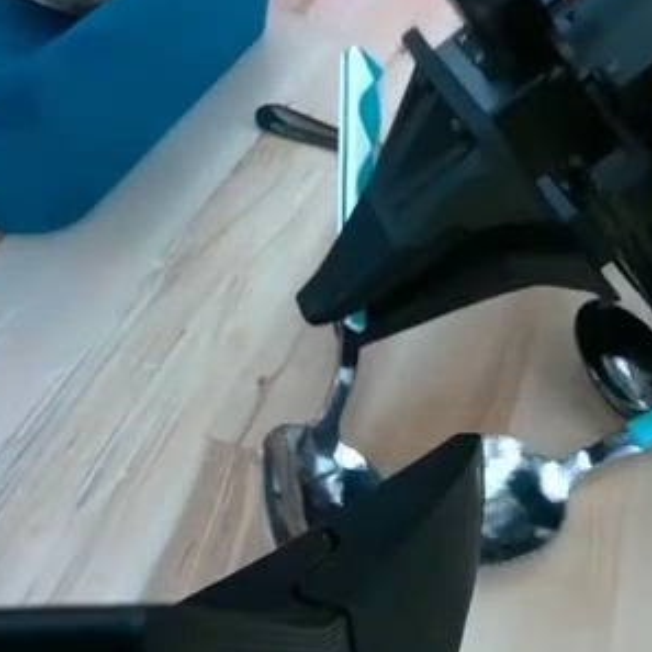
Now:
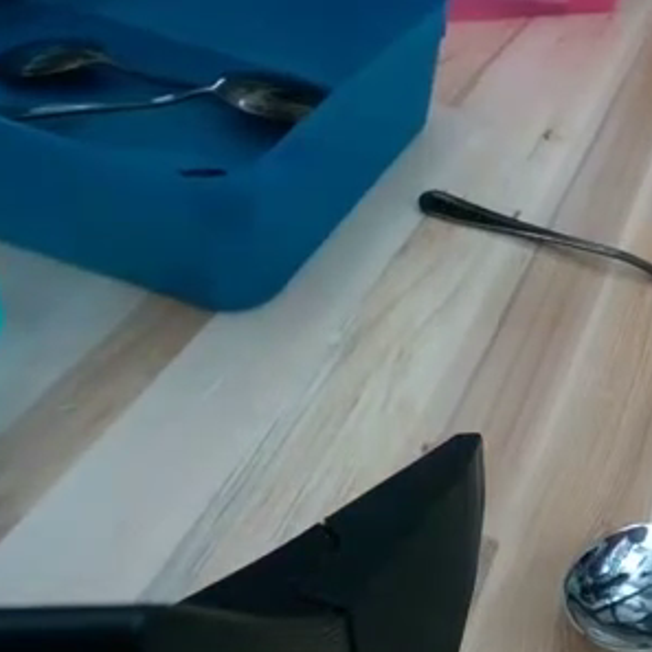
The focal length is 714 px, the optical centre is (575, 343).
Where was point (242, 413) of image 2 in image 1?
[43, 347]
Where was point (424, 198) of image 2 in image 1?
[262, 112]
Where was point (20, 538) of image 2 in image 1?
out of view
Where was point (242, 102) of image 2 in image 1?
out of view
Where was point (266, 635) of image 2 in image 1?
on the gripper
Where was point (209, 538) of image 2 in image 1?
[2, 486]
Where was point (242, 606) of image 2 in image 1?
on the gripper
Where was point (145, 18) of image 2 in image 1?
out of view
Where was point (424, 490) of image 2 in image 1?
on the gripper
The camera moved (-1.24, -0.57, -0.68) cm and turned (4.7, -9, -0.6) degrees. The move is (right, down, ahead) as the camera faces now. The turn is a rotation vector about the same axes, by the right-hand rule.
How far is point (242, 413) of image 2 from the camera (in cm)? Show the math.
Same point in image 1: (43, 347)
Lens distortion: too large to triangulate
Depth by eye ~ 23.9 cm
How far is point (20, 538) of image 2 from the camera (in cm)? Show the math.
Same point in image 1: out of view, so can't triangulate
Depth by eye ~ 20.0 cm
